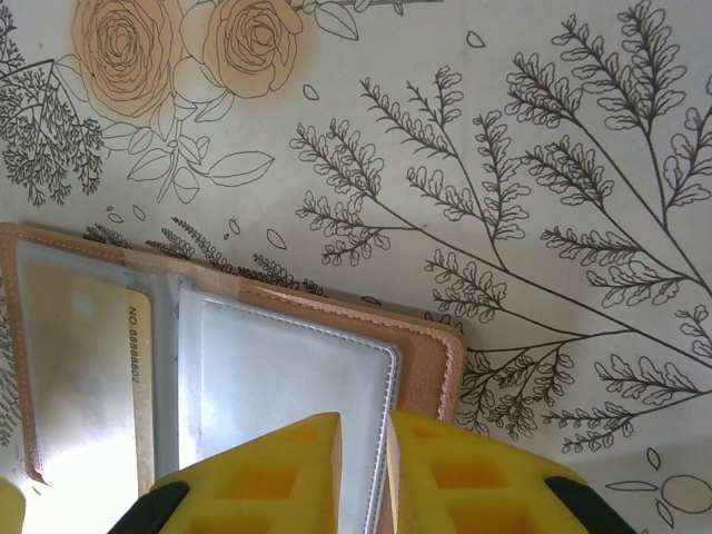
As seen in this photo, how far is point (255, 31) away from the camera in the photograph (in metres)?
0.102

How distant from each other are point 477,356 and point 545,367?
1.4 centimetres

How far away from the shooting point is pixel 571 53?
0.080 metres

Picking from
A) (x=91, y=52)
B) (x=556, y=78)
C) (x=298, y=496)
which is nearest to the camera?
(x=298, y=496)

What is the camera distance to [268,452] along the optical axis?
0.072 metres

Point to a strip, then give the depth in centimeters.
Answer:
(83, 367), 13.9 centimeters

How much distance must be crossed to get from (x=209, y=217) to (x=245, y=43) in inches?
1.78

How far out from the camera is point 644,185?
8.0 cm

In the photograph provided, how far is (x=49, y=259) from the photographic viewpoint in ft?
0.445

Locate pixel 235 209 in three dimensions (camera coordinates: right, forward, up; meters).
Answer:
(-0.033, 0.115, 0.015)

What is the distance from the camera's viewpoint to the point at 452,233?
95mm

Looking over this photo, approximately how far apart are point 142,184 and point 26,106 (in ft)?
0.171

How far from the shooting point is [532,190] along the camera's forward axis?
0.088 meters

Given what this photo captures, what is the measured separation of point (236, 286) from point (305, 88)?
0.173 feet

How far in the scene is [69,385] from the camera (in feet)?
0.472

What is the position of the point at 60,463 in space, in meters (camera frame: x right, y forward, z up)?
(-0.111, 0.160, -0.073)

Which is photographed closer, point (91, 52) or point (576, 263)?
point (576, 263)

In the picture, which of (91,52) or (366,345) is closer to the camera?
(366,345)
